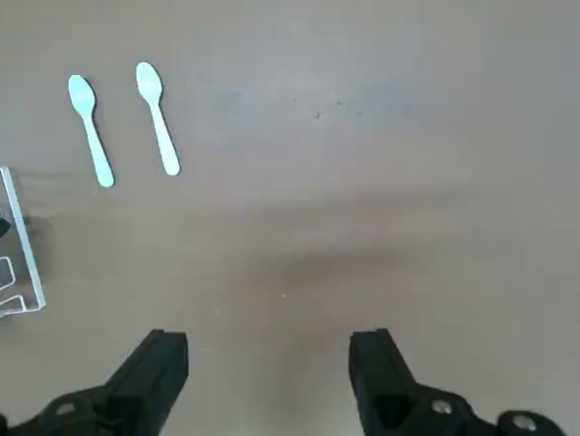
Distance between the blue spoon @ x=157, y=117 and the green spoon @ x=91, y=129 please
Answer: The distance separating the blue spoon @ x=157, y=117 and the green spoon @ x=91, y=129 is roughly 98 mm.
If I'm looking through this camera, how far away is the blue spoon @ x=157, y=117?
Answer: Along the camera's viewing axis, the blue spoon @ x=157, y=117 is 542 mm out.
Estimate the real-world distance between the surface at x=217, y=22 and the surface at x=504, y=31.
Answer: A string stretched from the surface at x=217, y=22 to the surface at x=504, y=31 would measure 384 mm.
So how far away from us is the green spoon @ x=91, y=129 in this picture?
Answer: The green spoon @ x=91, y=129 sits 548 mm from the camera.
Depth estimate for the surface at x=290, y=277, please.
Answer: Relative to the camera, the surface at x=290, y=277 sits at a depth of 584 mm.
Tell me how far into the scene the surface at x=37, y=231 sits, measured from the camera.
Answer: The distance between the lens and the surface at x=37, y=231 is 588 mm.
Find the depth of the surface at x=217, y=22.
Answer: Along the camera's viewing axis, the surface at x=217, y=22 is 512 mm out.
